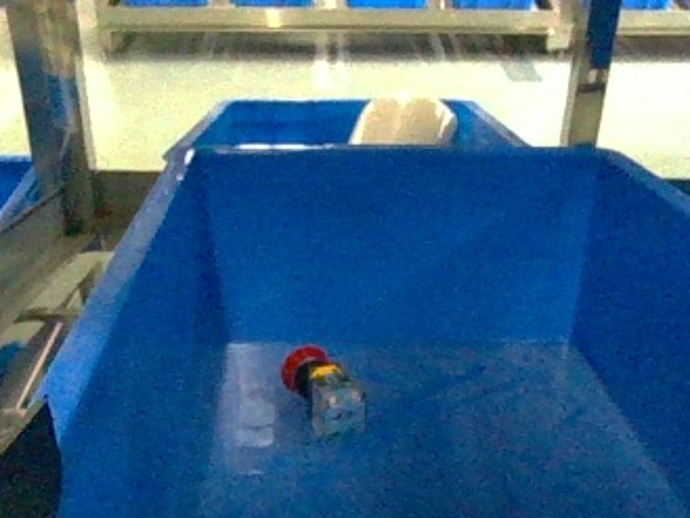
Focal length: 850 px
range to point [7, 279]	0.907 m
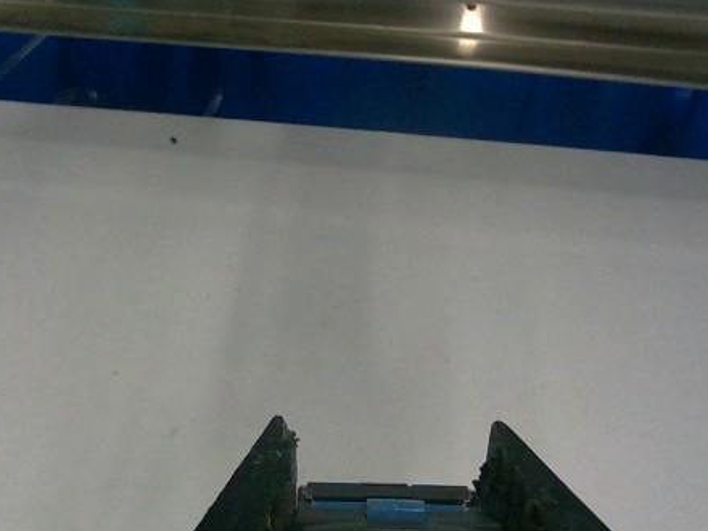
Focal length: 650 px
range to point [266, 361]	0.308 m
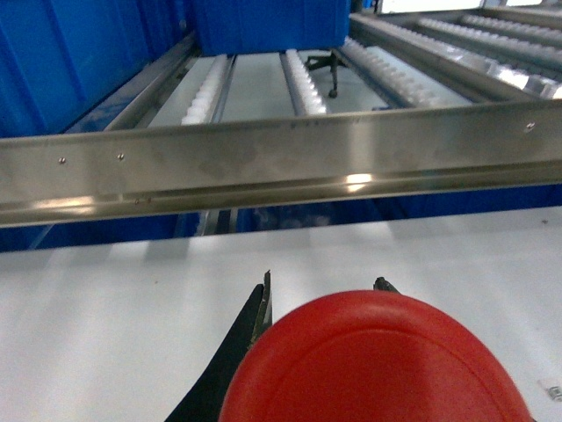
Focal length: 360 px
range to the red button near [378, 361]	0.062 m
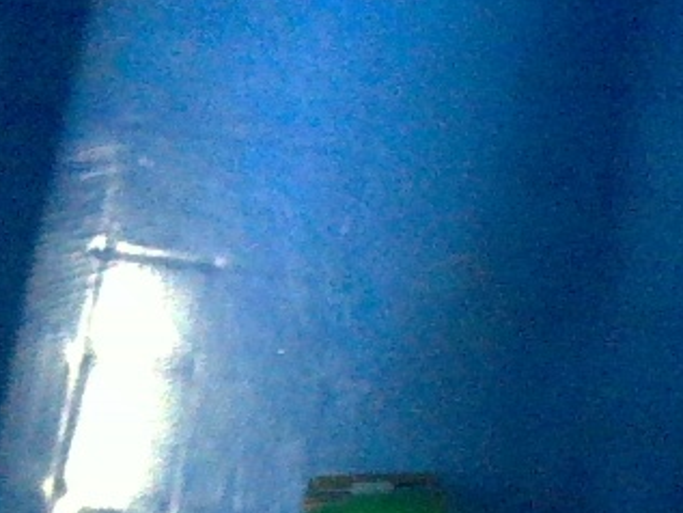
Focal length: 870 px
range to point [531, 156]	0.226 m
